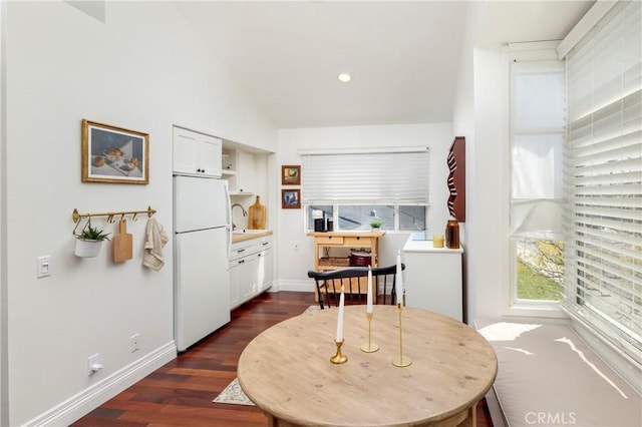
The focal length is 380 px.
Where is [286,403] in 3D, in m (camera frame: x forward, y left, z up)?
(1.16, 0.10, -0.58)

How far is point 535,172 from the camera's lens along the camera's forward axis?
255cm

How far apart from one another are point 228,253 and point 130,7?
7.70 ft

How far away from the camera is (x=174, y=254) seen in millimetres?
3367

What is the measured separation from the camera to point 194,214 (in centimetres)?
356

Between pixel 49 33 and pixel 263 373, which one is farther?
pixel 49 33

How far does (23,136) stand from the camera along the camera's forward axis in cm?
207

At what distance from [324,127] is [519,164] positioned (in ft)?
11.2

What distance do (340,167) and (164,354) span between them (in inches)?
134

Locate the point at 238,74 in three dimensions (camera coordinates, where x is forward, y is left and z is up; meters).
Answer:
(4.35, 0.94, 1.58)

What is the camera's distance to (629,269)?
5.64ft

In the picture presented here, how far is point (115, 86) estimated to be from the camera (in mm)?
2705

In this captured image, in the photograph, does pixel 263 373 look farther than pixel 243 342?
No

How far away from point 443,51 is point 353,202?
242 cm

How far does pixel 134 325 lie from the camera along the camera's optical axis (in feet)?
9.47

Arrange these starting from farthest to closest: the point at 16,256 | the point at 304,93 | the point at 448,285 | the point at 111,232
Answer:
1. the point at 304,93
2. the point at 448,285
3. the point at 111,232
4. the point at 16,256

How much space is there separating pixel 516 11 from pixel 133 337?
3.32 m

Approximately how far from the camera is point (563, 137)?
97.7 inches

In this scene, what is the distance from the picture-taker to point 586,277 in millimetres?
2199

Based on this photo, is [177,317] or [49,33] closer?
[49,33]

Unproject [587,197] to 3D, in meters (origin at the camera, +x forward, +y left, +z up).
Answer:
(2.16, -1.51, 0.09)

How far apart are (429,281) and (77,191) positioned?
8.79 feet

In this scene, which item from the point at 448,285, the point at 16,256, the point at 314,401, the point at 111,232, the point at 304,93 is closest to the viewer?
the point at 314,401
